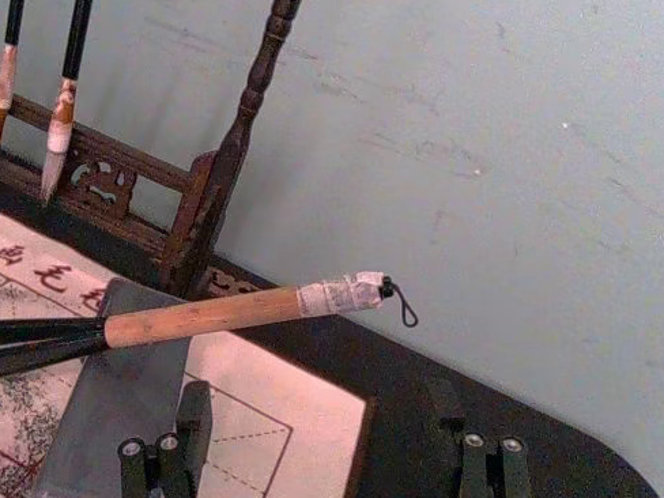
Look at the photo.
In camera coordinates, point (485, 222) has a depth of 405 mm.
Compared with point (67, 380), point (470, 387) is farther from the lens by 158 mm.
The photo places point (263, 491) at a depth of 278 mm.
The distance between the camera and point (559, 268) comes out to 408 mm.
